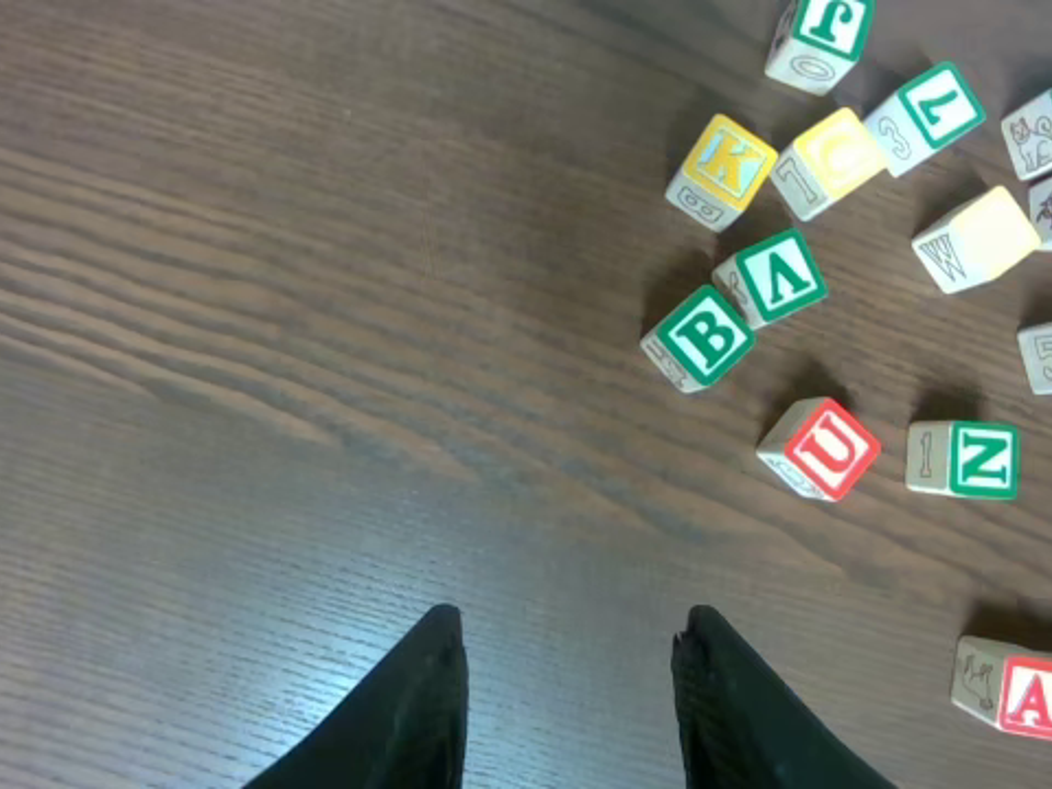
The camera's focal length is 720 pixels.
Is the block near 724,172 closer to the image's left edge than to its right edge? No
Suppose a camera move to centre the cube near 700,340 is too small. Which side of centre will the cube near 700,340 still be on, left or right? Right
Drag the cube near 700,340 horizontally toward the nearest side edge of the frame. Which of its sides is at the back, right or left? Left
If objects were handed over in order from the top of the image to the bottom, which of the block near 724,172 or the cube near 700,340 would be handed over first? The block
